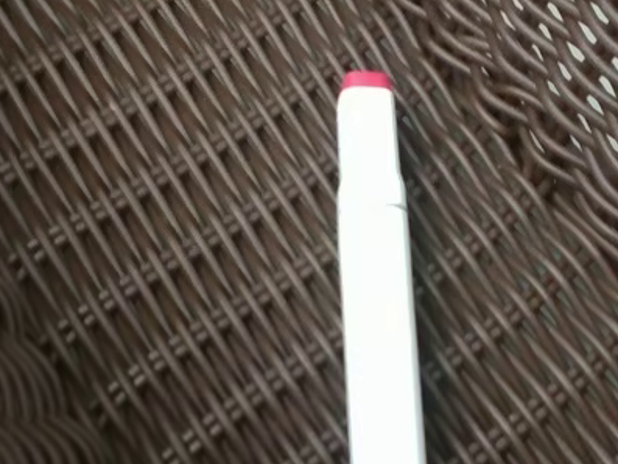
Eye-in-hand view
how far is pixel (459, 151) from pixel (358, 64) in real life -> 1.4 inches.
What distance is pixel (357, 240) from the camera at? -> 8.2 inches.
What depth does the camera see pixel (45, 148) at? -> 9.6 inches.
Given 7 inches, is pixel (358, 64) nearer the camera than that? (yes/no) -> No.
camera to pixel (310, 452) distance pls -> 8.3 inches.
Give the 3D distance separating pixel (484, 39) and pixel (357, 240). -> 2.3 inches.
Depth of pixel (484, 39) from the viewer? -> 8.9 inches.
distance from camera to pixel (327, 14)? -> 10.0 inches.
